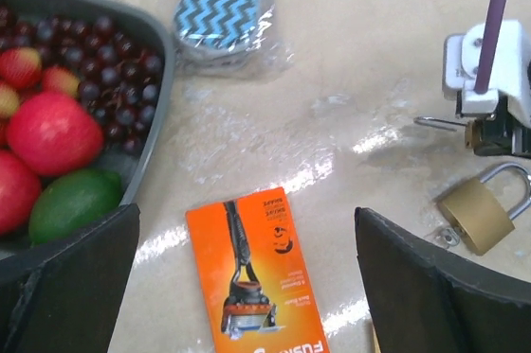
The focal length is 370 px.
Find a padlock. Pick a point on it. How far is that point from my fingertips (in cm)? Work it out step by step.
Where the fingertips would meet: at (245, 216), depth ≈ 14.8 cm
Padlock: at (471, 208), depth ≈ 37.8 cm
Forward = object depth - fingertip depth = 37.8 - 14.8 = 23.0 cm
Right of the fingertips ≈ 22.0 cm
Down from the fingertips ≈ 3.1 cm
Straight-line distance = sqrt(forward^2 + right^2 + down^2) = sqrt(23.0^2 + 22.0^2 + 3.1^2) = 32.0 cm
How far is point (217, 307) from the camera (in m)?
0.336
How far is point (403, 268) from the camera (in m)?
0.097
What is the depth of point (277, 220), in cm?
35.8
